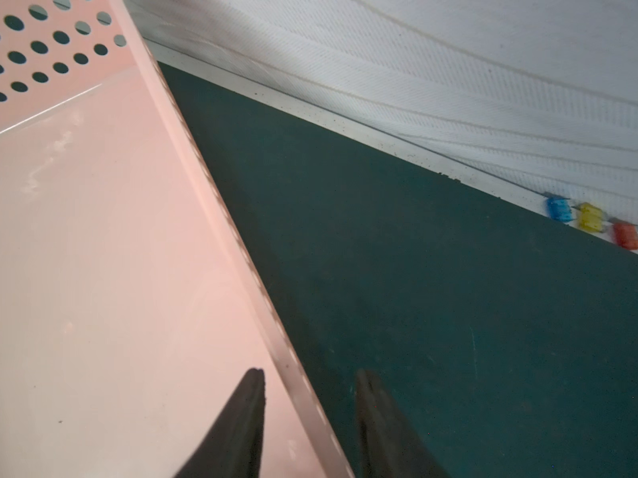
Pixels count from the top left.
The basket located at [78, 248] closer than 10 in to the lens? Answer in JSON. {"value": true}
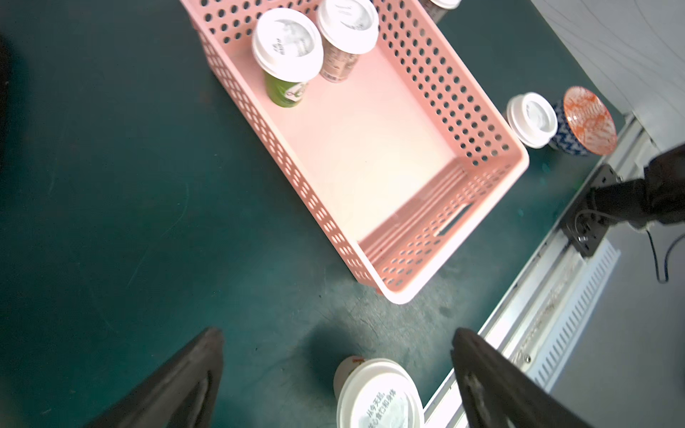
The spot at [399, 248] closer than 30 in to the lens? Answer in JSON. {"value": true}
